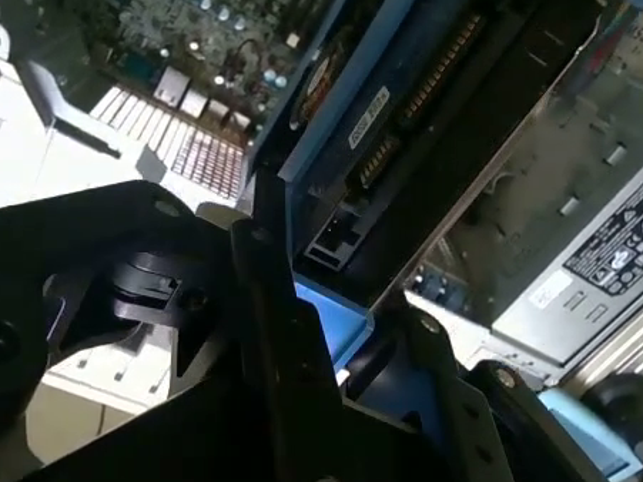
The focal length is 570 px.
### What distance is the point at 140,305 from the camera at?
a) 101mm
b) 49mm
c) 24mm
a

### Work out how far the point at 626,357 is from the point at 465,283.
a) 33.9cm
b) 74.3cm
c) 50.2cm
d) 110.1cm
a

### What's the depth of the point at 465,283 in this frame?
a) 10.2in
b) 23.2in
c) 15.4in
c

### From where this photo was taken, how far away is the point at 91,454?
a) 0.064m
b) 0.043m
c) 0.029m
a

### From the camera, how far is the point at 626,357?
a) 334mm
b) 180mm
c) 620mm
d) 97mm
c

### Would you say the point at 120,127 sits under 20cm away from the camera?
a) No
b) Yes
a

